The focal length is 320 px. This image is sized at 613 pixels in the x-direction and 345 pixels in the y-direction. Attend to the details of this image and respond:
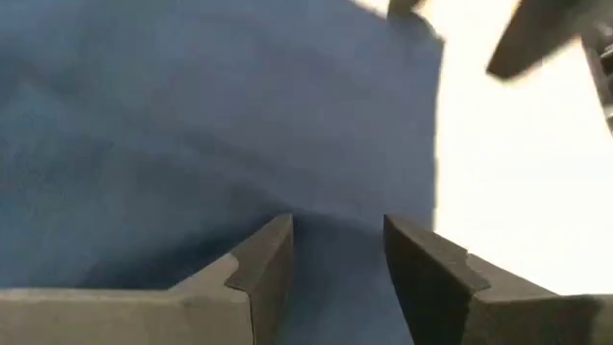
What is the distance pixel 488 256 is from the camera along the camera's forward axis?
157 millimetres

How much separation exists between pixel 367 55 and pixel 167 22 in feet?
0.336

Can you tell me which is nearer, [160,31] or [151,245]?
[151,245]

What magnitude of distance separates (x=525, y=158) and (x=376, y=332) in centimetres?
15.7

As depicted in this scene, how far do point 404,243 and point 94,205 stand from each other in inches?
3.86

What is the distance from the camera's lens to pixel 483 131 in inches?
7.61

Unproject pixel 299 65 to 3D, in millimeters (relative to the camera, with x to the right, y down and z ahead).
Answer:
(-4, -52, 155)

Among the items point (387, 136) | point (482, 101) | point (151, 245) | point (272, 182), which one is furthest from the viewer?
point (482, 101)

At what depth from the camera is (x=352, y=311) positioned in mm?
121

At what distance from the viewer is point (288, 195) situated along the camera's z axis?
0.129m

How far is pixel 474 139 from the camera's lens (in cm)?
18.7

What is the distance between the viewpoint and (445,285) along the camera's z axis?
0.218 feet

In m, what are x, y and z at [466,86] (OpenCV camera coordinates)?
(0.105, -0.056, 0.204)

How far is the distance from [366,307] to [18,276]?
11.4 cm

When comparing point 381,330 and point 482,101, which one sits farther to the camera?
point 482,101

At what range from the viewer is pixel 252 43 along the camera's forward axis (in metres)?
0.150

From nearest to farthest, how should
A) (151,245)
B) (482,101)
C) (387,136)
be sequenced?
1. (151,245)
2. (387,136)
3. (482,101)

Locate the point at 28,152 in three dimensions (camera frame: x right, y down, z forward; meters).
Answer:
(-0.089, -0.006, 0.102)

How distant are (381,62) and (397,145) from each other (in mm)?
52

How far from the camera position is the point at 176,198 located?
113 mm

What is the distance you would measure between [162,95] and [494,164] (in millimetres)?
182

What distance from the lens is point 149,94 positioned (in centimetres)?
12.3

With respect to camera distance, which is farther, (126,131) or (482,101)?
(482,101)
